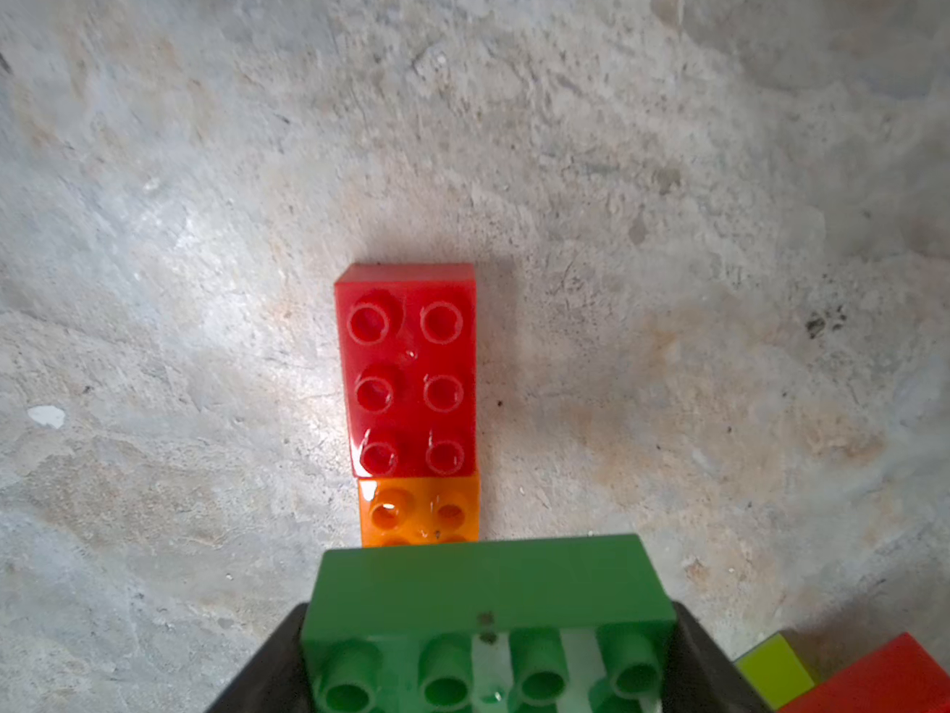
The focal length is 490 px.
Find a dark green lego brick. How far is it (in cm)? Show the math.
Pixel: (429, 621)
Edges: (304, 655), (668, 642)
Size in the image = sqrt((668 - 304)^2 + (655 - 642)^2) = 364 px
Actual size: about 6.1 cm
Depth = focal length * actual size / size in the image = 490 * 6.1 / 364 = 8.2 cm
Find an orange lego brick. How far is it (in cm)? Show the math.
Pixel: (410, 509)
Edges: (360, 513), (478, 507)
Size in the image = sqrt((478 - 360)^2 + (513 - 507)^2) = 118 px
Actual size: about 3.0 cm
Depth = focal length * actual size / size in the image = 490 * 3.0 / 118 = 12.5 cm
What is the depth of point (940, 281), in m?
0.140
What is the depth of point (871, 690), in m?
0.148
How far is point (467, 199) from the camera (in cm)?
12.6
